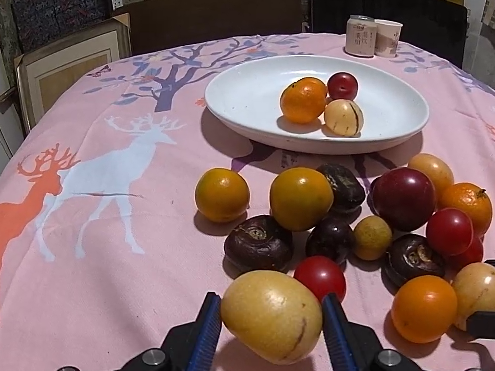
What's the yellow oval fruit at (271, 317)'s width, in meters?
About 0.041m.
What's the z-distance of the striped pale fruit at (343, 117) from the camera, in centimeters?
The depth is 26.5cm.
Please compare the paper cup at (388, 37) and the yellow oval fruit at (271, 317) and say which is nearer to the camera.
The yellow oval fruit sits closer.
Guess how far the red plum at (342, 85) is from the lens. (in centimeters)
I'd say 31.4cm.
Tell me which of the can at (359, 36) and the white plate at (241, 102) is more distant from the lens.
That would be the can.
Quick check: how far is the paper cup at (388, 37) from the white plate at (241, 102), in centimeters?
approx 43.7cm
